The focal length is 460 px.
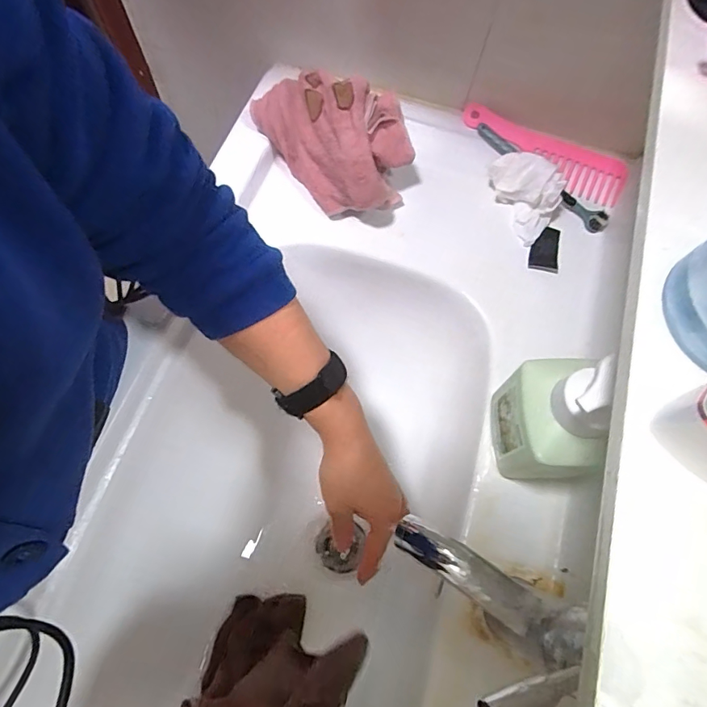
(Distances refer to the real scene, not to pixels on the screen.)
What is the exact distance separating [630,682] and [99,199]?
0.320 m

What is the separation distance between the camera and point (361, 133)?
476 millimetres

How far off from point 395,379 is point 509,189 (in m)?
0.265

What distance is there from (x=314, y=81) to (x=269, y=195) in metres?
0.144

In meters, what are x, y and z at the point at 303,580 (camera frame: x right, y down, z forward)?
(-0.059, 0.265, 0.536)

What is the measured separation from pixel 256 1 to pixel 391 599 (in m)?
0.736

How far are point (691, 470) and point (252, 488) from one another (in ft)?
1.474

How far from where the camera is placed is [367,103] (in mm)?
478

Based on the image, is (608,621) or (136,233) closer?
(608,621)

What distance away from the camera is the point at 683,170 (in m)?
0.268

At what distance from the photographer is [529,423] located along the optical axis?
35.6 cm

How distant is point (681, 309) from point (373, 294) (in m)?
0.360

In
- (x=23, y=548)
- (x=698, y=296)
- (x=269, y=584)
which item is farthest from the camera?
(x=269, y=584)

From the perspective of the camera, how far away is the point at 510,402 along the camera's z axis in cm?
39.7

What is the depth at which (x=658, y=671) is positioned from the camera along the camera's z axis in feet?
0.570

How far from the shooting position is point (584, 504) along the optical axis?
411 mm

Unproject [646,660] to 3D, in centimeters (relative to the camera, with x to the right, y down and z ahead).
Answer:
(11.1, 11.6, 17.5)

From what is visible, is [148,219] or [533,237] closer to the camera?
[148,219]

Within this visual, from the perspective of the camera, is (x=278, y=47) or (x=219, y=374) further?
(x=278, y=47)

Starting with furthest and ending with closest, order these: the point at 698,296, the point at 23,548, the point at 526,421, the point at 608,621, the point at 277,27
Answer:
the point at 277,27 > the point at 526,421 > the point at 23,548 > the point at 698,296 > the point at 608,621

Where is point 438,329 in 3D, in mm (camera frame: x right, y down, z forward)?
(101, -29, 544)

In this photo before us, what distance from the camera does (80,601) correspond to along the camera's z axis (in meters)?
0.422

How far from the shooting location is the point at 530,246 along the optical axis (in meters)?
0.534
